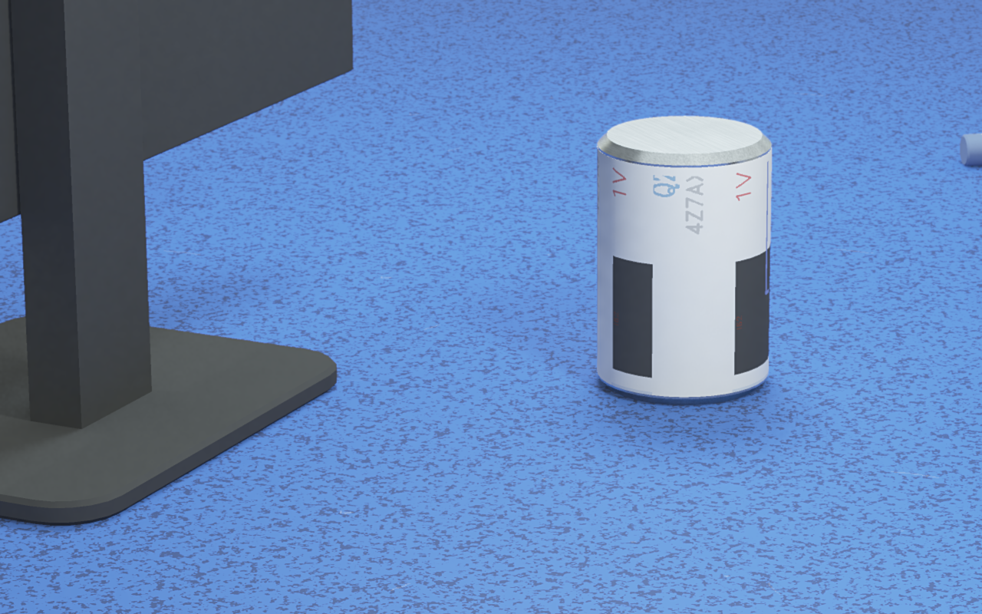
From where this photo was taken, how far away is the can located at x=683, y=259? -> 1.53 metres.
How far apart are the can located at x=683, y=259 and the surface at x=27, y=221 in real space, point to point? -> 0.27 metres.
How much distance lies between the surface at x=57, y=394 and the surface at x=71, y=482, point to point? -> 0.07 metres.
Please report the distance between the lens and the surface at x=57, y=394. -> 1.50 metres.
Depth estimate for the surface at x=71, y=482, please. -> 1.44 metres.
